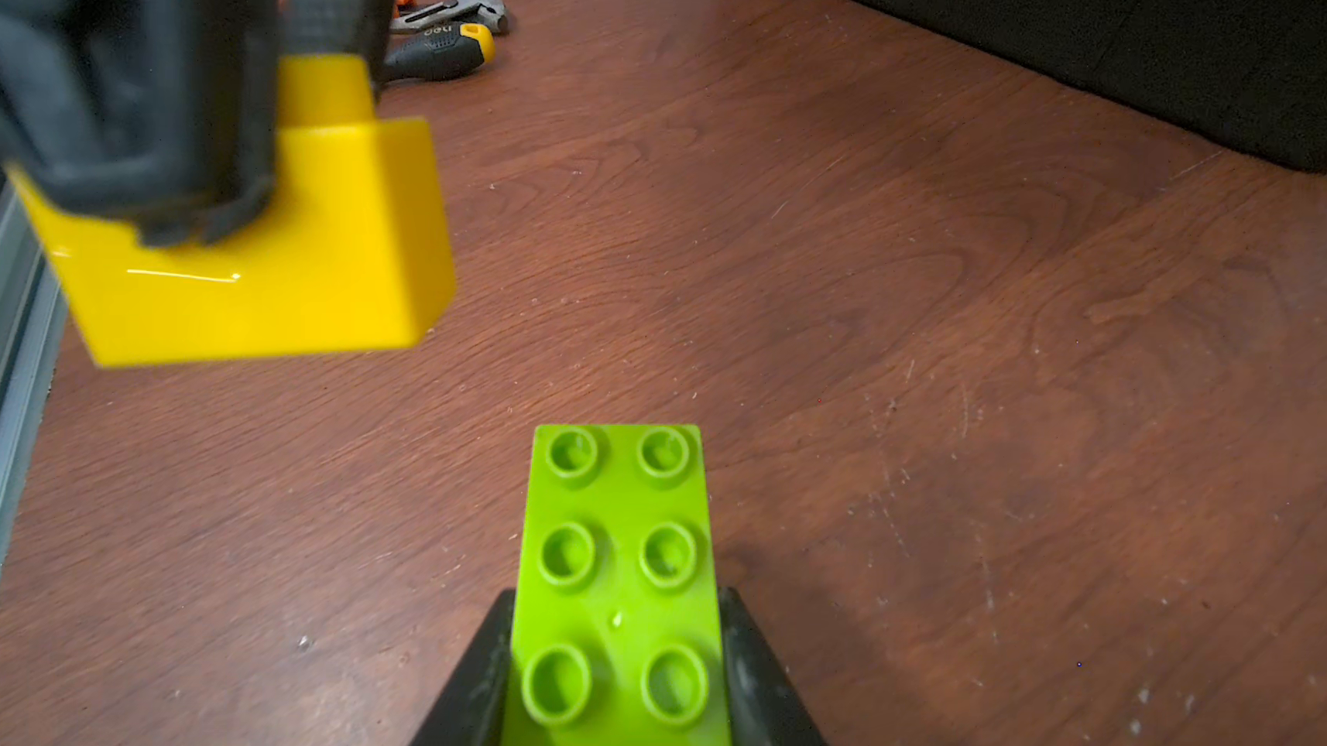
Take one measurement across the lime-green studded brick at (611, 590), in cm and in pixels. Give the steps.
Physical span ≈ 3.0 cm
Opposite edges: (517, 590), (715, 590)
Span in the image = 715 − 517 = 198 px
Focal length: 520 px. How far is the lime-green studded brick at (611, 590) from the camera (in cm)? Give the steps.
Depth = focal length × physical span ÷ span in the image = 520 × 3.0 ÷ 198 = 7.9 cm
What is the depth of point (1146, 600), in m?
0.125
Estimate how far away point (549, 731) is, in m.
0.070
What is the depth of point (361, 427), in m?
0.179
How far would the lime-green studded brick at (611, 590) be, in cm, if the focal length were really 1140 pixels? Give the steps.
Depth = focal length × physical span ÷ span in the image = 1140 × 3.0 ÷ 198 = 17.3 cm
